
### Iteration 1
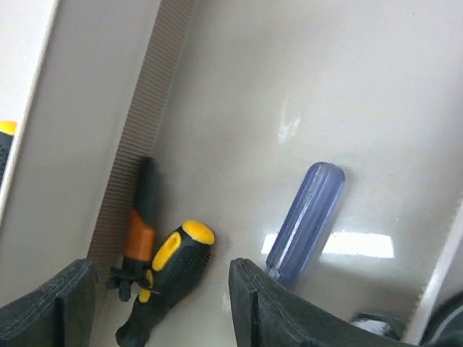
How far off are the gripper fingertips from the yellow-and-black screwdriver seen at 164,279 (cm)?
4.2 cm
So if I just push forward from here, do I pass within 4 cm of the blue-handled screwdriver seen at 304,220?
no

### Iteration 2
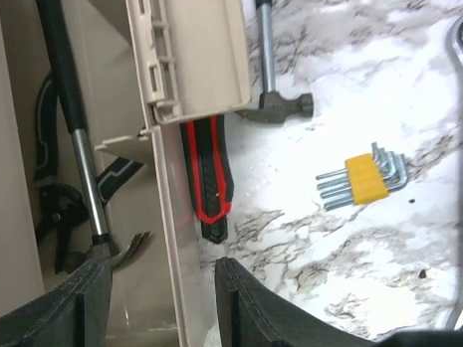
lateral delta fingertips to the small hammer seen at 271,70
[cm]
7.7 cm to the right
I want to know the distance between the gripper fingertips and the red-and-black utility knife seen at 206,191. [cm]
15.7 cm
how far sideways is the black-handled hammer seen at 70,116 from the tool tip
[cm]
8.3 cm to the left
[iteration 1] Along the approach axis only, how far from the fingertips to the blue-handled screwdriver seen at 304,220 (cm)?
2.2 cm
